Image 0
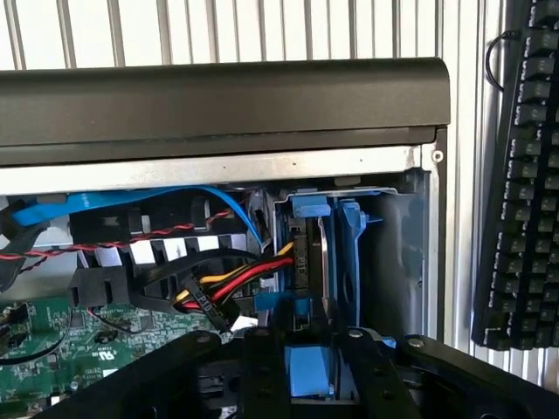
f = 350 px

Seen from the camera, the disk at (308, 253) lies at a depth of 17 centimetres.
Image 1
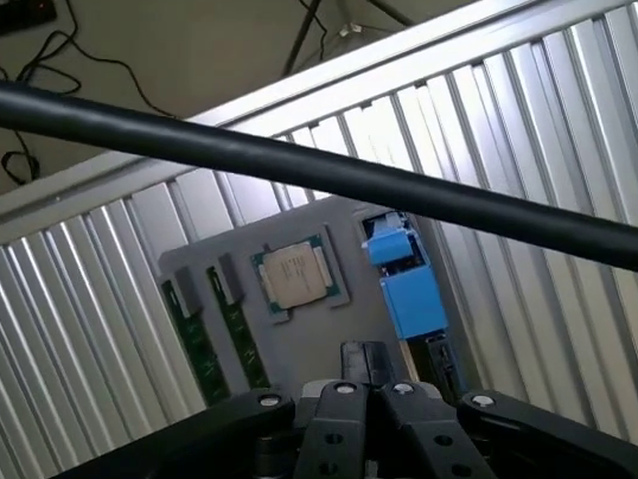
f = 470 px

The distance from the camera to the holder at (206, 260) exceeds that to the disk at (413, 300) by 17 centimetres.
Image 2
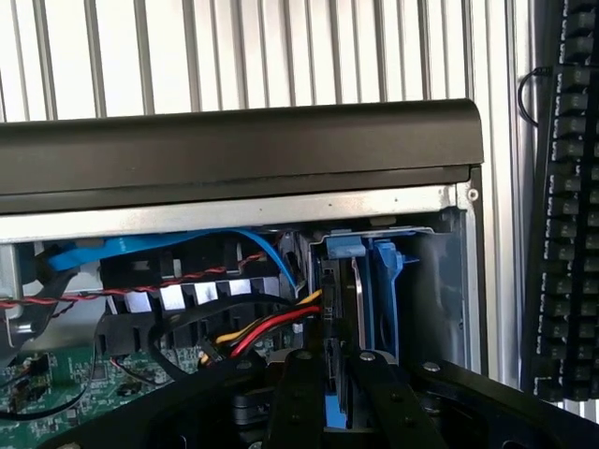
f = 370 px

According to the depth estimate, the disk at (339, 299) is 17 centimetres from the camera.
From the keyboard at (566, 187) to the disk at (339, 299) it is 25 centimetres.
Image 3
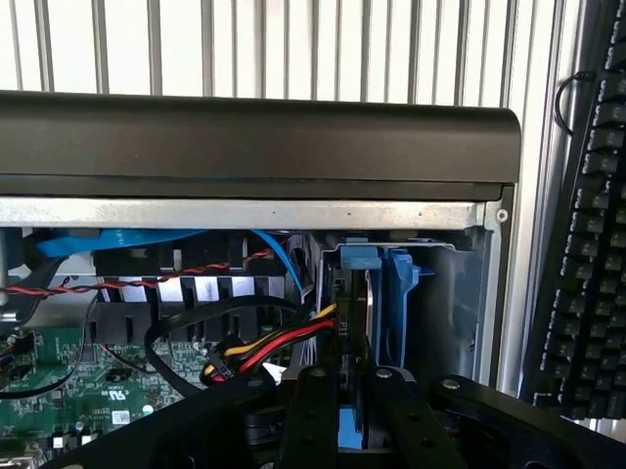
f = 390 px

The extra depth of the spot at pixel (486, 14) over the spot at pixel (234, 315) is 8 centimetres.
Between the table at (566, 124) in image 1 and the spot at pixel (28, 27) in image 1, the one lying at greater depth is the spot at pixel (28, 27) in image 1.
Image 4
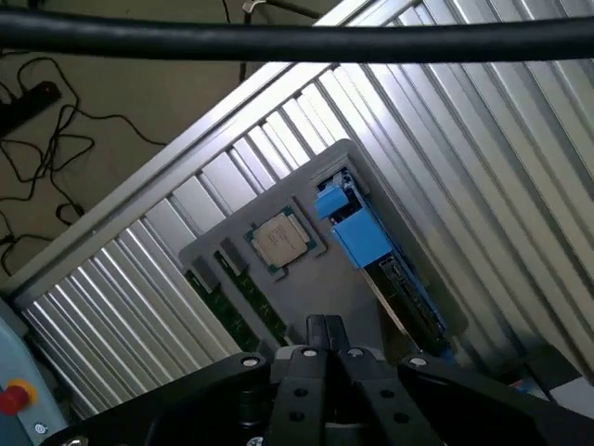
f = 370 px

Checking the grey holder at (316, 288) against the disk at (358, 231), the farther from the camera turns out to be the grey holder.
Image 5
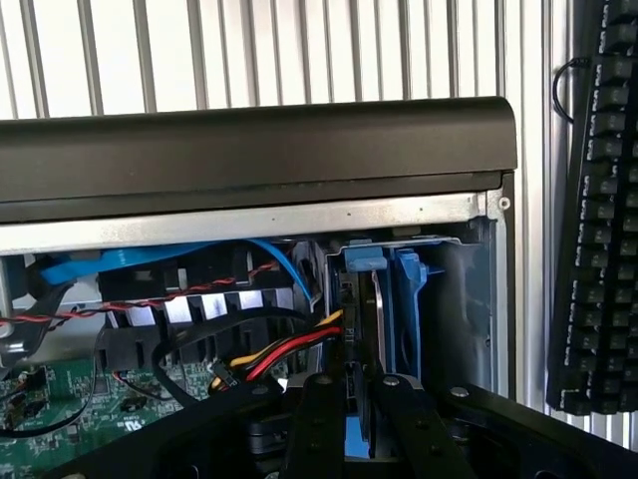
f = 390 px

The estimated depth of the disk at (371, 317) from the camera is 17 centimetres.
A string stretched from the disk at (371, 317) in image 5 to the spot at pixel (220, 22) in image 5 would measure 26 centimetres.
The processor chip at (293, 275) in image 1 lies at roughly 33 centimetres from the camera.
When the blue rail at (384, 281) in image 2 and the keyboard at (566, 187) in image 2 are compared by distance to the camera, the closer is the blue rail.
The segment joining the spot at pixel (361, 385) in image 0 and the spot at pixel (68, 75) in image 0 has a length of 15 centimetres.
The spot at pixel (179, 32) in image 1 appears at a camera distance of 121 centimetres.
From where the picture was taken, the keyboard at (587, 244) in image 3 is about 31 centimetres away.
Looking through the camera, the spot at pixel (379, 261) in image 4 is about 19 centimetres away.
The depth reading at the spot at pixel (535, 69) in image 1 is 31 centimetres.
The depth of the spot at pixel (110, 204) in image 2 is 15 centimetres.
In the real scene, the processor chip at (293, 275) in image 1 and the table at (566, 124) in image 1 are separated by 21 centimetres, point to point.
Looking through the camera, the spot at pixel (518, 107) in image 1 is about 31 centimetres away.
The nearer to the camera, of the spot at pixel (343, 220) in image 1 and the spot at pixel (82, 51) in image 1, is the spot at pixel (343, 220) in image 1.
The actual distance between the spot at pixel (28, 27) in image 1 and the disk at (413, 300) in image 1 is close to 152 centimetres.
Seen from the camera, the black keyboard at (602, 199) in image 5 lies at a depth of 31 centimetres.
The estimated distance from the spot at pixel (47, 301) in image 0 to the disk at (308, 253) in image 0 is 25 centimetres.
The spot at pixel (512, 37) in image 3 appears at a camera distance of 31 centimetres.
